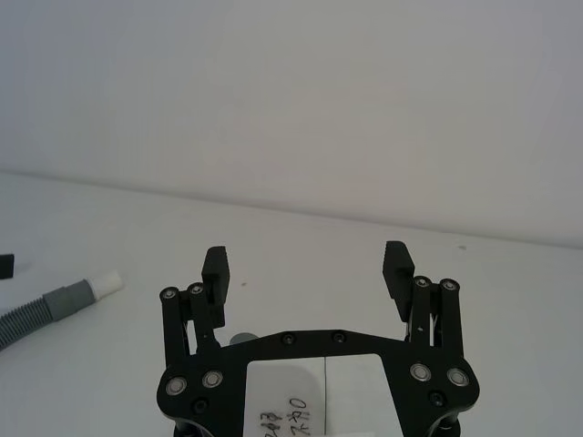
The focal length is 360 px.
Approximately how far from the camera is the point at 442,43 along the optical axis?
1.259 ft

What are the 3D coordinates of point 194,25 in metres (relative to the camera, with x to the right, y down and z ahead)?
(-0.116, -0.228, 0.418)

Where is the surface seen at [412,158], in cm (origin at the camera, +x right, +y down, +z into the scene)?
(15.1, -7.6, 45.5)

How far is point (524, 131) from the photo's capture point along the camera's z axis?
1.363 ft

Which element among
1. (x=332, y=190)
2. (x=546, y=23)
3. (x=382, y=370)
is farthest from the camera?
(x=332, y=190)

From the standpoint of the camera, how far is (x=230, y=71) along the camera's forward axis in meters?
0.438

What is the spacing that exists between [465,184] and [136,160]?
462 millimetres

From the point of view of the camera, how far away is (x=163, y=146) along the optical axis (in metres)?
0.508

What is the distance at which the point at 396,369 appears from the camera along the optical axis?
110mm

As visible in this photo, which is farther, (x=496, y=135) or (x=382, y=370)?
(x=496, y=135)

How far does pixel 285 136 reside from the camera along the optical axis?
46.9 cm

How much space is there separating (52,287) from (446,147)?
0.467 m

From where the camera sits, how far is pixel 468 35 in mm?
377

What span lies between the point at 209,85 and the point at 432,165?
30.0 cm

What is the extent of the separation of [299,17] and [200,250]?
0.285 meters

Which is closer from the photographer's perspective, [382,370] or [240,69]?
[382,370]

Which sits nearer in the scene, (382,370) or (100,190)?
(382,370)

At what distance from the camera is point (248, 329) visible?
0.323m

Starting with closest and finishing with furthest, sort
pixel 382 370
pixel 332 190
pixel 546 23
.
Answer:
1. pixel 382 370
2. pixel 546 23
3. pixel 332 190

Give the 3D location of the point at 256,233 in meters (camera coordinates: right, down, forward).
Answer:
(-0.046, 0.019, 0.450)

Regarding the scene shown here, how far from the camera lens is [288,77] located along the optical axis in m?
0.430

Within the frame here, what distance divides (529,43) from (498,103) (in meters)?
0.064

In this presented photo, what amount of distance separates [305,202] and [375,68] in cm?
19.9
